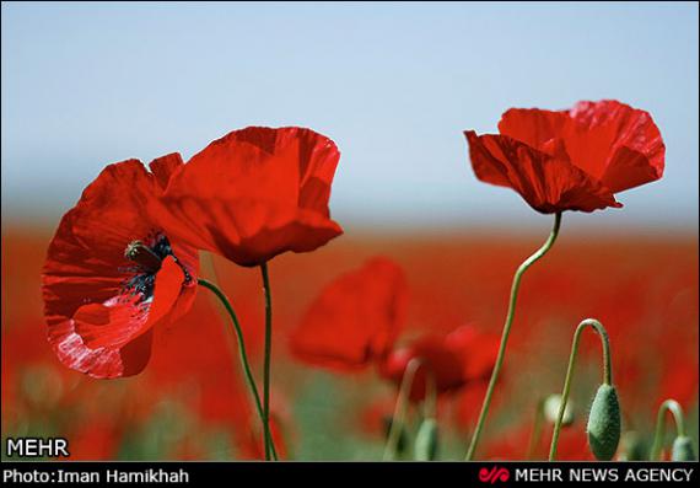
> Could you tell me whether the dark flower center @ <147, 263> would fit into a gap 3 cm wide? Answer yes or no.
Yes.
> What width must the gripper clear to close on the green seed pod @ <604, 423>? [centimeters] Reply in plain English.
The green seed pod @ <604, 423> measures 0.9 cm across.
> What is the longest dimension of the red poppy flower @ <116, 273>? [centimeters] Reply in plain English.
Physically, the red poppy flower @ <116, 273> is about 6.5 cm in length.
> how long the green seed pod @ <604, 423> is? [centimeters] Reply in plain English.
Measured end to end, the green seed pod @ <604, 423> is approximately 2.1 cm.
